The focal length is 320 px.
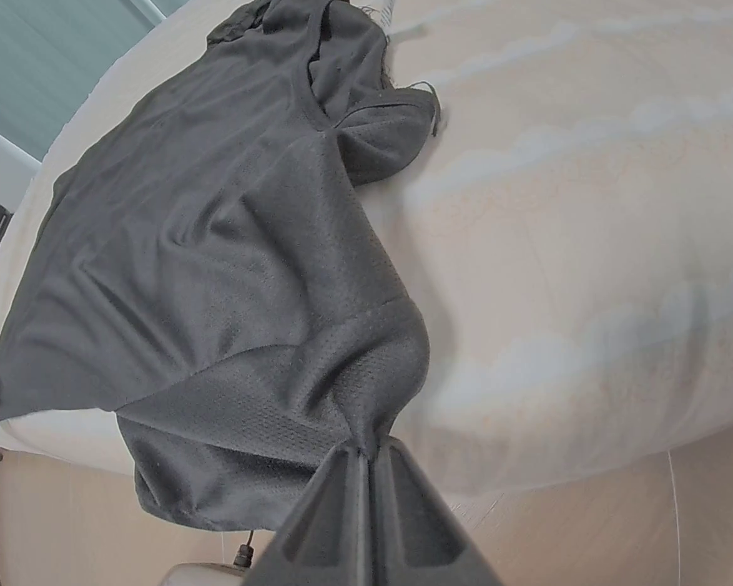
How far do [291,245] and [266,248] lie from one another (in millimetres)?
17

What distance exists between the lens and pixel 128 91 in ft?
1.573

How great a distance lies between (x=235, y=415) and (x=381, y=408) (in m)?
0.057

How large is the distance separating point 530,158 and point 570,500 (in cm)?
44.9

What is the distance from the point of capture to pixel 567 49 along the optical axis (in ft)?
0.410

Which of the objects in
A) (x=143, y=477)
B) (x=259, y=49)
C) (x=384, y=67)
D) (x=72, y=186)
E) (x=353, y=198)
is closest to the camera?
(x=353, y=198)

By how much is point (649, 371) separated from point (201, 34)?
67.4 cm

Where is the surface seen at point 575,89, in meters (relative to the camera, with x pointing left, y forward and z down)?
(-0.097, 0.116, -0.091)

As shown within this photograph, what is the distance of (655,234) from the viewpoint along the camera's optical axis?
0.283 feet

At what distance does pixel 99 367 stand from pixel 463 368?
21.1 cm

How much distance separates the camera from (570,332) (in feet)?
0.298

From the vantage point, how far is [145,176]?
24.3 centimetres

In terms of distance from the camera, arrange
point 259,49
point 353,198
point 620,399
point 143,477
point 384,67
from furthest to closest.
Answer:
point 259,49, point 384,67, point 143,477, point 353,198, point 620,399

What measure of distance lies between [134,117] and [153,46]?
56.0 cm

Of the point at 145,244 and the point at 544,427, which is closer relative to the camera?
the point at 544,427

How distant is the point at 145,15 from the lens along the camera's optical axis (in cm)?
103.7

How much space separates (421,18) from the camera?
7.10 inches

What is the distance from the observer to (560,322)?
92mm

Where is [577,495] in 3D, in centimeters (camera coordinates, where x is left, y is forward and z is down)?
(-27.8, 34.3, 27.0)

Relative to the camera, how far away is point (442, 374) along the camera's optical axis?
10.3 centimetres

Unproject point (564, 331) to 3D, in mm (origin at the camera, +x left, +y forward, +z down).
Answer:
(-61, 91, 13)

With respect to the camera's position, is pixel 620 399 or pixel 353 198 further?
pixel 353 198
